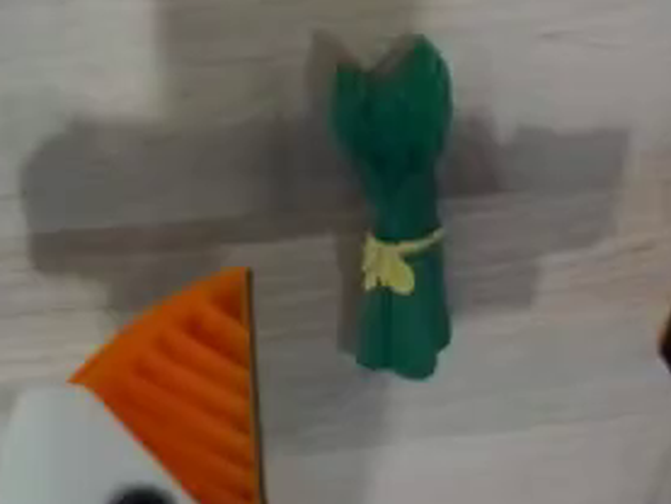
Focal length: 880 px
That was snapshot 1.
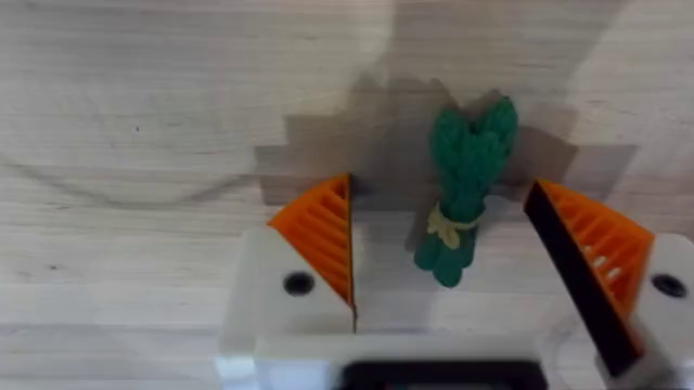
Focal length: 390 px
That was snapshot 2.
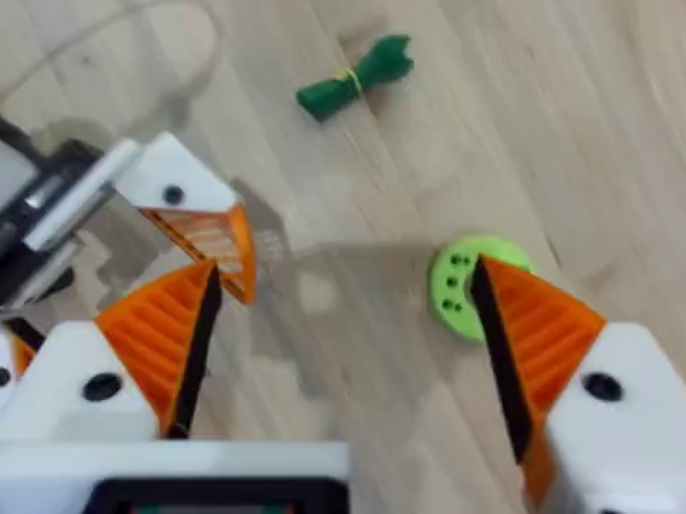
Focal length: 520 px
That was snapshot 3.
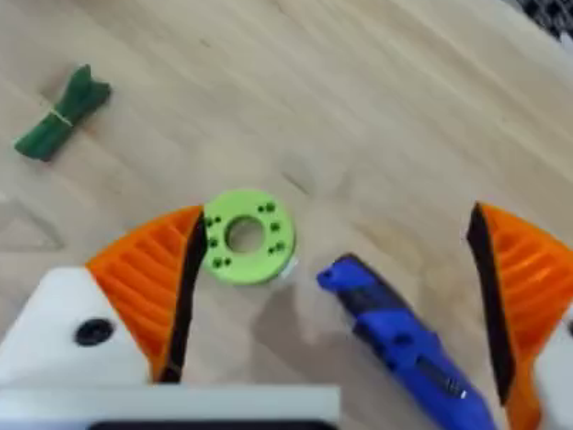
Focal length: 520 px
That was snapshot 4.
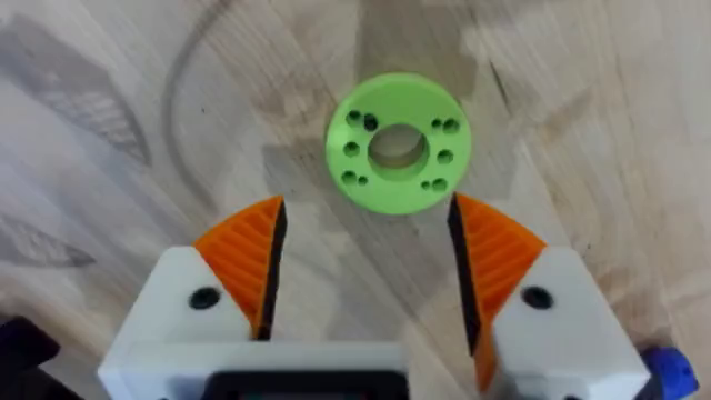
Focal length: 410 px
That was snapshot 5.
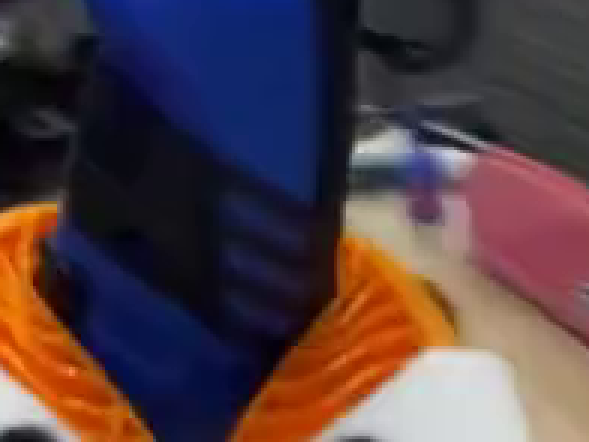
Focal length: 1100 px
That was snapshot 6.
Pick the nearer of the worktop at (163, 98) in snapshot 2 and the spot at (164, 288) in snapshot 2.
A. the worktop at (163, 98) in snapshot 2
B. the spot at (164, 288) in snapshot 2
A. the worktop at (163, 98) in snapshot 2
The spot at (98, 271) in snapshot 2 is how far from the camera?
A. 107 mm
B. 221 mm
B. 221 mm
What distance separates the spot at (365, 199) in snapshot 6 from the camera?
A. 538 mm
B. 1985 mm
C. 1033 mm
C. 1033 mm
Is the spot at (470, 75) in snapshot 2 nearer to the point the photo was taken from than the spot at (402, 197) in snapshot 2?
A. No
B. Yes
B. Yes
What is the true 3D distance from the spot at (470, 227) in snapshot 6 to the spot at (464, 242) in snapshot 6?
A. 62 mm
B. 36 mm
B. 36 mm
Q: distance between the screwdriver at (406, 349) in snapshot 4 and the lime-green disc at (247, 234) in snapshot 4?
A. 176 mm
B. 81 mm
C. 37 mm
A. 176 mm
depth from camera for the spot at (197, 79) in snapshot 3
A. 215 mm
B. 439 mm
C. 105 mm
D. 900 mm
B. 439 mm
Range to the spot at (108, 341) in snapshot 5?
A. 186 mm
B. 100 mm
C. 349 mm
C. 349 mm
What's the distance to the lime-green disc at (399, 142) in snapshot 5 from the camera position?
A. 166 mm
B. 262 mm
B. 262 mm
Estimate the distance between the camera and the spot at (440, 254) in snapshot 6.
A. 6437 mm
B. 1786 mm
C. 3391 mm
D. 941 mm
D. 941 mm
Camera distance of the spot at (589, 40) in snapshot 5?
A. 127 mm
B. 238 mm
B. 238 mm
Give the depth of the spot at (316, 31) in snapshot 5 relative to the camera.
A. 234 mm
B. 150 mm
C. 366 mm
A. 234 mm
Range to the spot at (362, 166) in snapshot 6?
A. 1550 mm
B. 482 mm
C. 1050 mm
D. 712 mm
C. 1050 mm
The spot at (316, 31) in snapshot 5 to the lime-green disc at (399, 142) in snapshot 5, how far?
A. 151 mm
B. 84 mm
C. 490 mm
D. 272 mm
B. 84 mm
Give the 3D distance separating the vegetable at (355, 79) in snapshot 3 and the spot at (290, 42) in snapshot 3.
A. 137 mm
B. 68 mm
B. 68 mm
